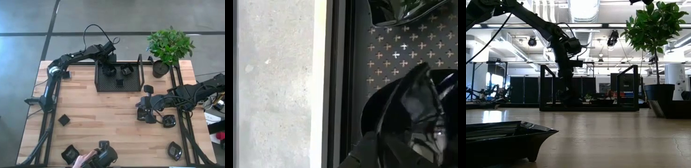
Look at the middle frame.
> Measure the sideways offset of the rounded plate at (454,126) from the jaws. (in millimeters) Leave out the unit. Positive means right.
52
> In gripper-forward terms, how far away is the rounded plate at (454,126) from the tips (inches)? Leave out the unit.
0.9
